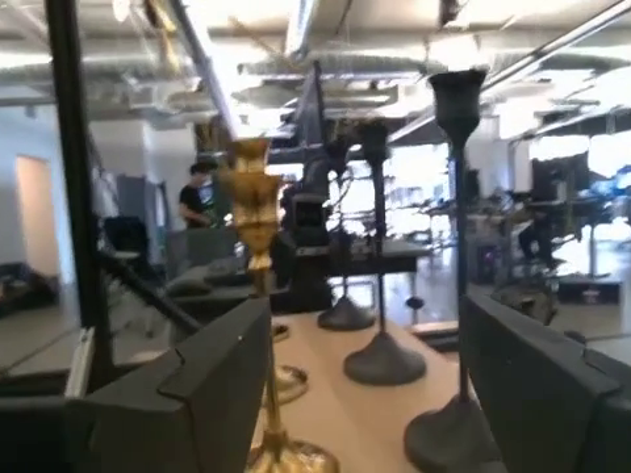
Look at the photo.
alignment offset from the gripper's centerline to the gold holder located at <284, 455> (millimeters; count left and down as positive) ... [34, 130]
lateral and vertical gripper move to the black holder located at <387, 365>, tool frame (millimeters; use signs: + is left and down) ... [-35, 154]
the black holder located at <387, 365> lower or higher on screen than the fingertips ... lower
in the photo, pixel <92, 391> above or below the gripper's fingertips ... below
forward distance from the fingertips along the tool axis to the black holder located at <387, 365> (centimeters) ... 18.2
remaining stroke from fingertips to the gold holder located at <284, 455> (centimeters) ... 7.4
